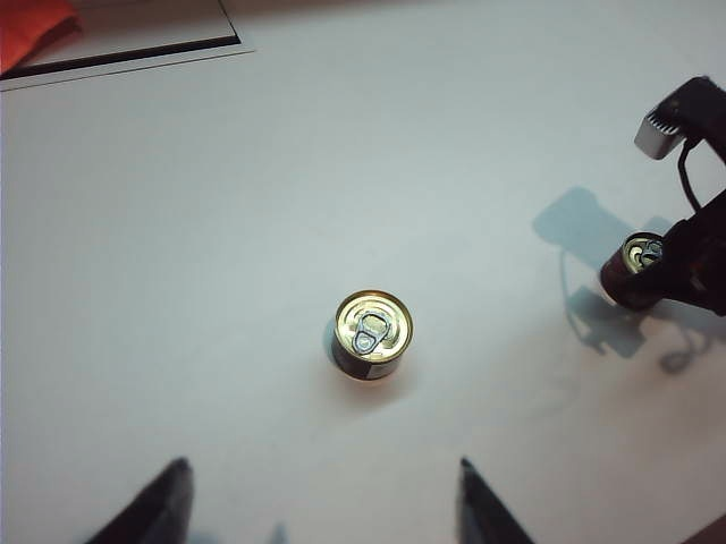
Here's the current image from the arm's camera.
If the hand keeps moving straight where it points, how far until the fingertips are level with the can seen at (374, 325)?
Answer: 21.2 cm
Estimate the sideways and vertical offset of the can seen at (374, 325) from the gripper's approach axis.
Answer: right by 0.9 cm, down by 11.3 cm
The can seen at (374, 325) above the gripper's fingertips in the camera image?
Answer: yes
